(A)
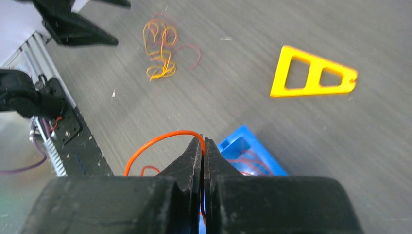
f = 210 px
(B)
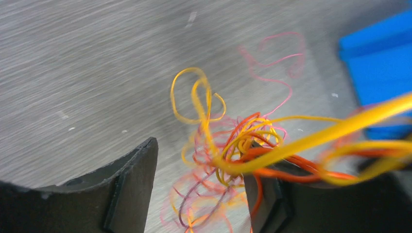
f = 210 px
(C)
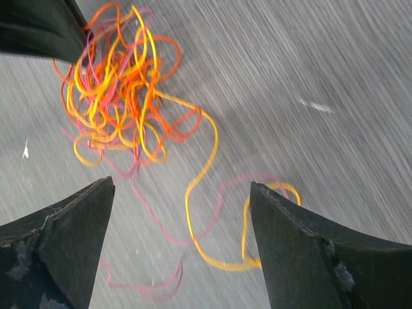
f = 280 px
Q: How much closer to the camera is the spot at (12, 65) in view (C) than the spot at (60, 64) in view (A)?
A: 30.8 cm.
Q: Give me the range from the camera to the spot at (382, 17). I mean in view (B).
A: About 33.9 cm.
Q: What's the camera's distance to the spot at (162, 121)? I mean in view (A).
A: About 44.6 cm.
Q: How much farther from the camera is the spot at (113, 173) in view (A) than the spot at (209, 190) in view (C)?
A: 22.0 cm.
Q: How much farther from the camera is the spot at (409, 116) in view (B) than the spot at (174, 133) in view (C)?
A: 3.7 cm.
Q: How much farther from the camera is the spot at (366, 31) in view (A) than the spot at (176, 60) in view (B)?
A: 10.1 cm.
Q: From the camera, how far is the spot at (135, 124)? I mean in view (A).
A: About 46.6 cm.
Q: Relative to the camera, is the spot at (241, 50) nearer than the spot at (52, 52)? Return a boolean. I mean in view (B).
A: False
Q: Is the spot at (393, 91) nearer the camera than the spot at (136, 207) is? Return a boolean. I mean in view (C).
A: True
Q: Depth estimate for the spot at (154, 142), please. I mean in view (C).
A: About 24.5 cm.
